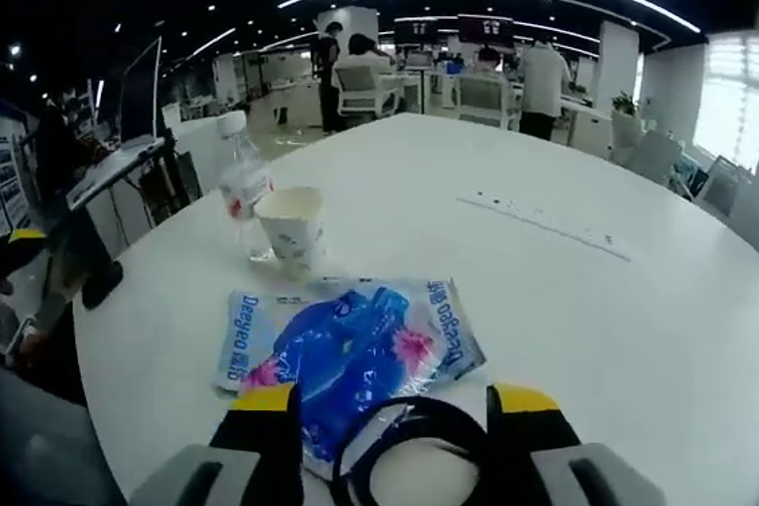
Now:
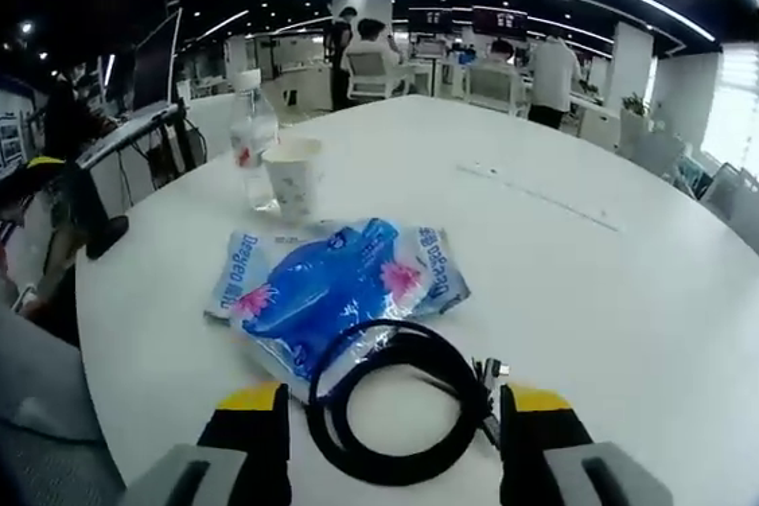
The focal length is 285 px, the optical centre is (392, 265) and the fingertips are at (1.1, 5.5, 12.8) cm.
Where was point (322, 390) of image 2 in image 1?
[344, 469]
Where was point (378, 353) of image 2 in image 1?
[397, 428]
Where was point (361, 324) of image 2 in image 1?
[377, 405]
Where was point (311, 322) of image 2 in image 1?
[326, 404]
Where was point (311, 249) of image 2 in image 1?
[316, 313]
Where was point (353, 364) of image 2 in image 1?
[373, 439]
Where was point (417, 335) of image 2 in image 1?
[435, 408]
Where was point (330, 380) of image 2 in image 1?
[351, 457]
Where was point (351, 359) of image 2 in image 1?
[372, 436]
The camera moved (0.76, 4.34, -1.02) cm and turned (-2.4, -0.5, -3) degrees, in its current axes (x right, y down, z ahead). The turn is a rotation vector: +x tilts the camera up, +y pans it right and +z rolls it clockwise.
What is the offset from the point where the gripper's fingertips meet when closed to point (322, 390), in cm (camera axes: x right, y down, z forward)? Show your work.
Match in image 1: (344, 469)
Lens distortion: too large to triangulate
Depth ≈ 15.7 cm
Right of the camera ≈ -4.3 cm
Down from the camera ≈ 7.6 cm
Offset = (right, down, depth) − fingertips = (-4.3, 7.6, 15.7) − (1.1, 5.5, 12.8) = (-5.4, 2.1, 2.9) cm
Between the fingers? no
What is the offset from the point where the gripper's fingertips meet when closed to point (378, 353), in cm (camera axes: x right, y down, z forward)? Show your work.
Match in image 1: (397, 428)
Lens distortion: too large to triangulate
Depth ≈ 18.0 cm
Right of the camera = (x − centre x) × depth / focal length = (378 − 392) × 18.0 / 285 = -0.9 cm
Down from the camera = (y − centre y) × depth / focal length = (353 − 265) × 18.0 / 285 = 5.6 cm
Offset = (right, down, depth) − fingertips = (-0.9, 5.6, 18.0) − (1.1, 5.5, 12.8) = (-2.0, 0.1, 5.2) cm
Between the fingers? no
